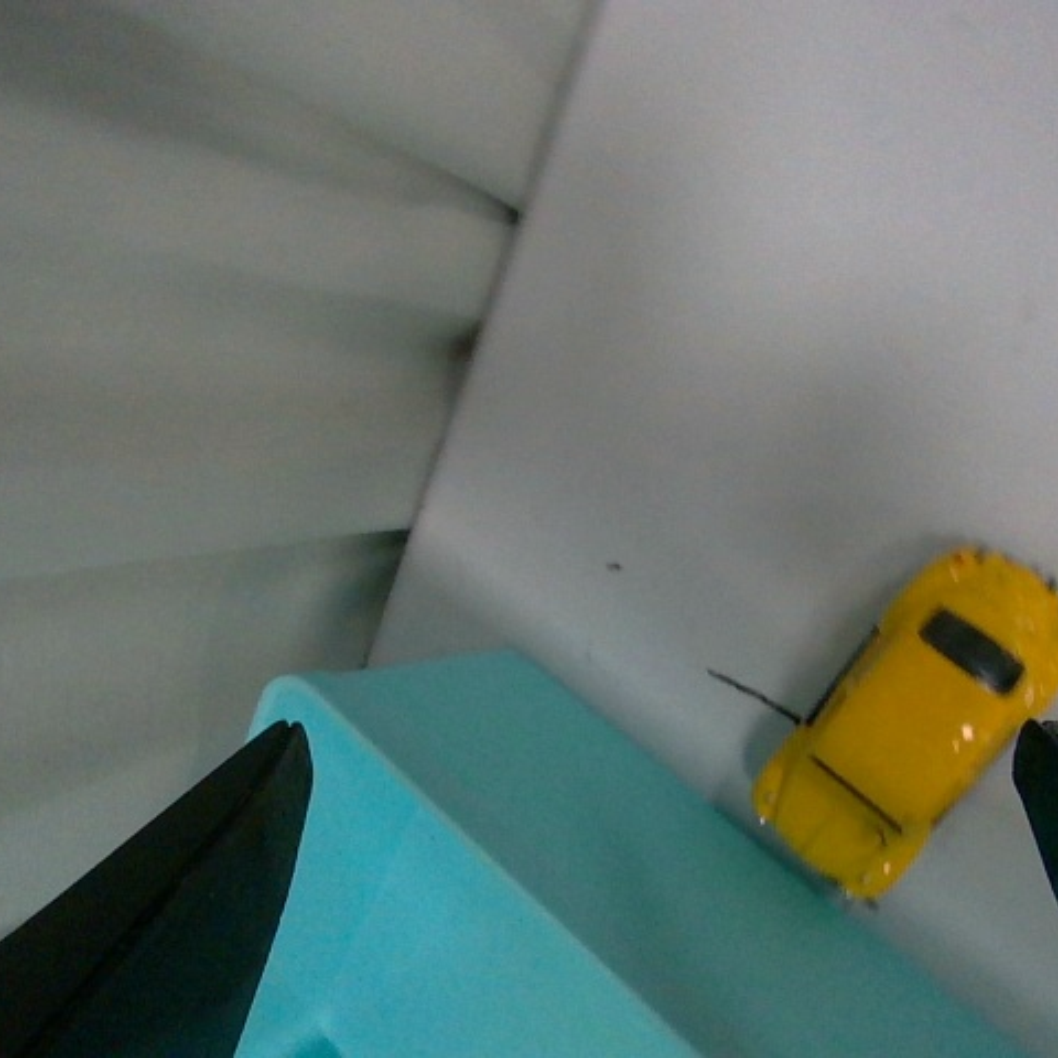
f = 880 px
The yellow beetle toy is the target. Which way does the turquoise bin near (527, 882) have to move in the image to reach it, right or left?
a: right b: left
Answer:
a: right
Judging by the image, which way, down or up, should the turquoise bin near (527, 882) go to reach the yellow beetle toy?
a: down b: up
Answer:
b: up
